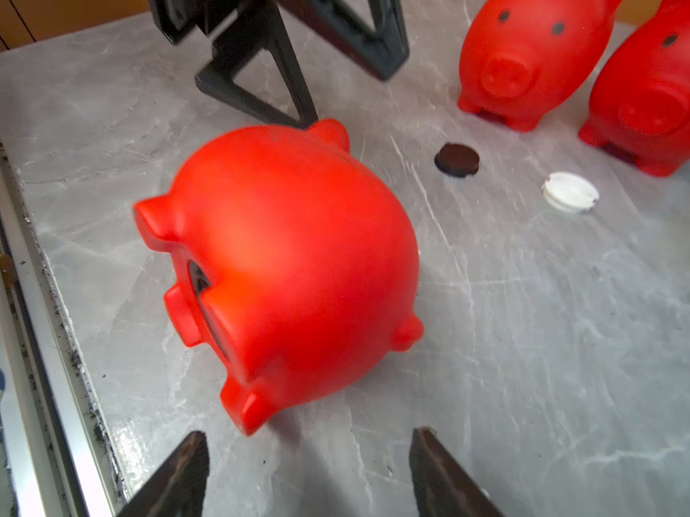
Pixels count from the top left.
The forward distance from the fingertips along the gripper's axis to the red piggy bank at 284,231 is 2.3 cm.
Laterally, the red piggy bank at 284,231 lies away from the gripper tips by 0.8 cm to the left.
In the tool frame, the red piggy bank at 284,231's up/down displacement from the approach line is 5.7 cm up.
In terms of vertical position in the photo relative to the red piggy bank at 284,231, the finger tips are further down.
